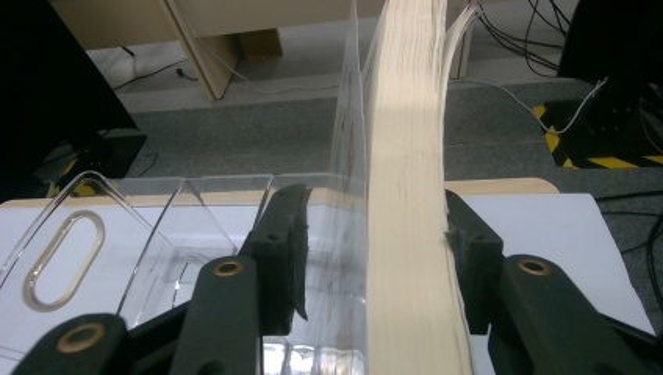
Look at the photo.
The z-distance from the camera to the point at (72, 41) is 1.13 m.
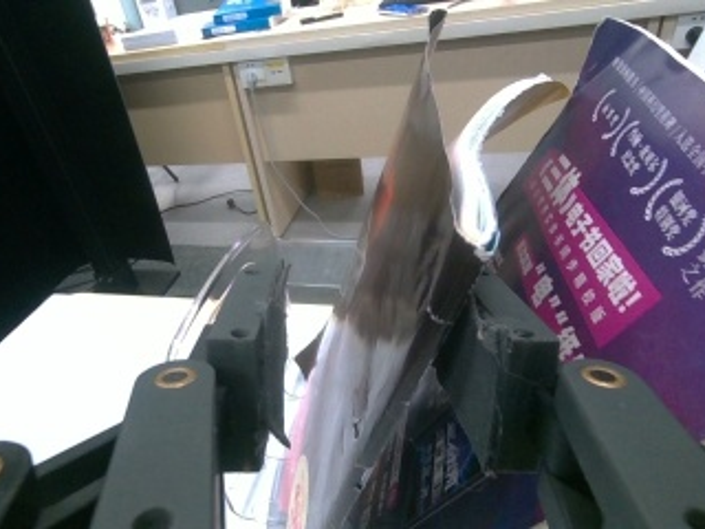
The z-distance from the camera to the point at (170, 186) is 2.36 m.
